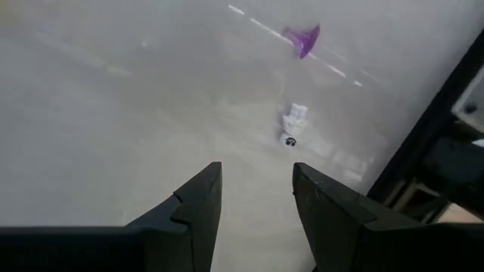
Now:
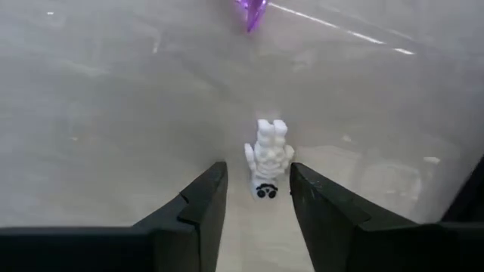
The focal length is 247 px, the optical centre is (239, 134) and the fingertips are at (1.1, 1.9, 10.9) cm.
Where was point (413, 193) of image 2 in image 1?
[360, 172]
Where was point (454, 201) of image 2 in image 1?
[378, 178]
